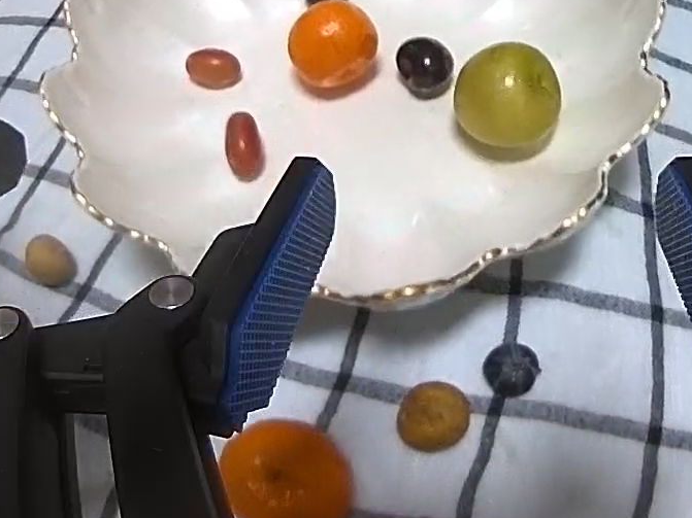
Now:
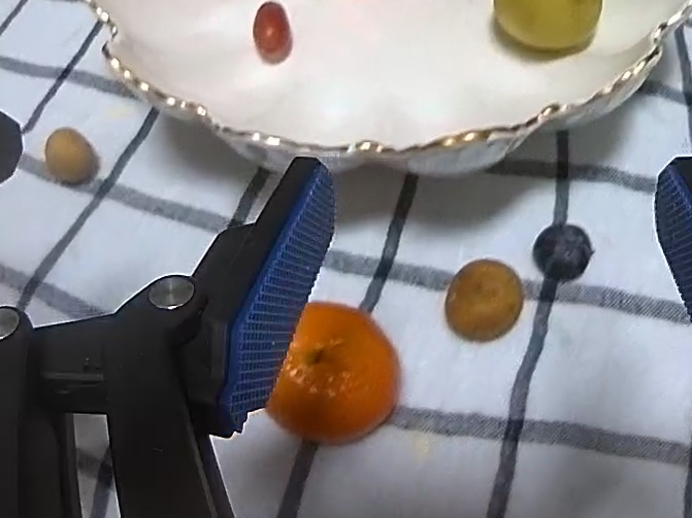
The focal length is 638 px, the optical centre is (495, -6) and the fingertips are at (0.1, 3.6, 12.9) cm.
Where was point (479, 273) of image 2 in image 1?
[427, 397]
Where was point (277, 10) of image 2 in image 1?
[246, 120]
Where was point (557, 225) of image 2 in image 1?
[506, 344]
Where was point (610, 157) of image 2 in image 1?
[562, 273]
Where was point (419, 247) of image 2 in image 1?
[375, 362]
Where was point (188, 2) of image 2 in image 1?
[155, 107]
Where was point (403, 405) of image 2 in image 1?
[358, 508]
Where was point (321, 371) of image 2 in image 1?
[278, 487]
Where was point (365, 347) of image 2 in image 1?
[320, 463]
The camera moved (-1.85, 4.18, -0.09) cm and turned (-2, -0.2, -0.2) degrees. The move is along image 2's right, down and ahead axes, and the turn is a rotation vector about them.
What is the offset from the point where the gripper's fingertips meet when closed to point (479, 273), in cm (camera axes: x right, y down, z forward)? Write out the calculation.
Match in image 1: (427, 397)
Lens distortion: too large to triangulate
Estimated depth ~ 19.5 cm
Right of the camera ~ -0.5 cm
Down from the camera ~ 9.2 cm
From the fingertips = (right, down, depth) - fingertips = (-0.5, 9.2, 19.5) - (0.1, 3.6, 12.9) = (-0.6, 5.6, 6.6) cm
Would closing now pinch that exact spot? no
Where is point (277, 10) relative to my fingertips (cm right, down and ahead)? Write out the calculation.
Match in image 1: (246, 120)
Lens distortion: too large to triangulate
Estimated depth ~ 27.6 cm
Right of the camera ~ -9.8 cm
Down from the camera ~ 0.7 cm
From the fingertips = (right, down, depth) - fingertips = (-9.8, 0.7, 27.6) - (0.1, 3.6, 12.9) = (-9.9, -2.9, 14.7) cm
Would closing now pinch that exact spot? no
